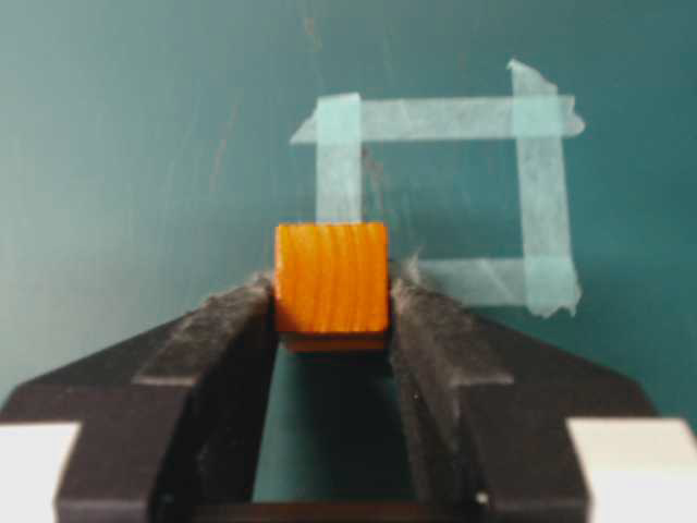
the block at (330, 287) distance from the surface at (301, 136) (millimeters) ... 63
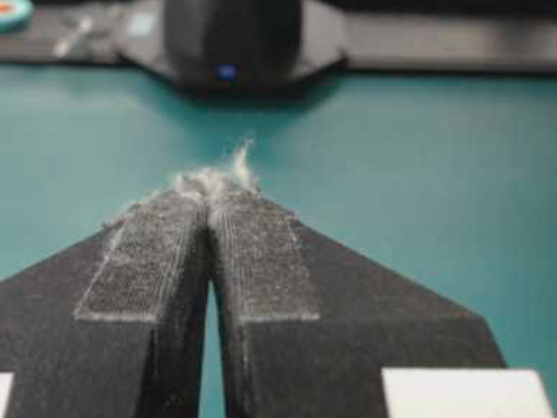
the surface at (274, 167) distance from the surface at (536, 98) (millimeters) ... 257
